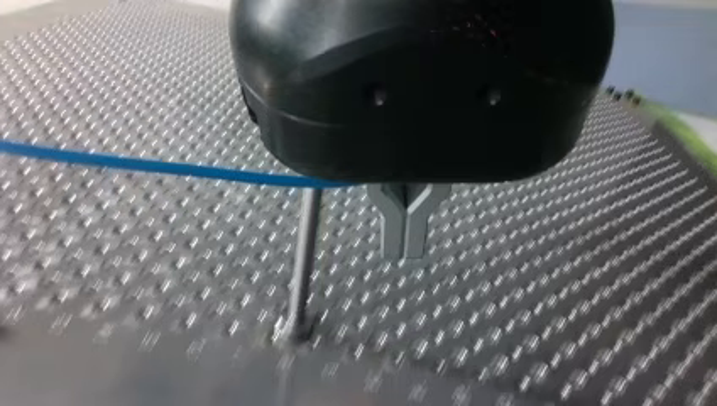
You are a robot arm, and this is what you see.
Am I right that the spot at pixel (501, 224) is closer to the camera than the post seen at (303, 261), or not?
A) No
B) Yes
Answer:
A)
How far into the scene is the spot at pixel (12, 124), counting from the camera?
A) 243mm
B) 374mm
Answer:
B)
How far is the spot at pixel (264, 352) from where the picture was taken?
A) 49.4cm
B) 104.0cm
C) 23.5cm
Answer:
C)
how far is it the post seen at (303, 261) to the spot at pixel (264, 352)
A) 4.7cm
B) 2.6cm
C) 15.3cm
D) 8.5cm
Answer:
A)
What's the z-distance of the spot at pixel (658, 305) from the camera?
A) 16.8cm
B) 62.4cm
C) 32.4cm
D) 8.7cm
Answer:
C)
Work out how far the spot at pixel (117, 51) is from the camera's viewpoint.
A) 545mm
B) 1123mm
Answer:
A)
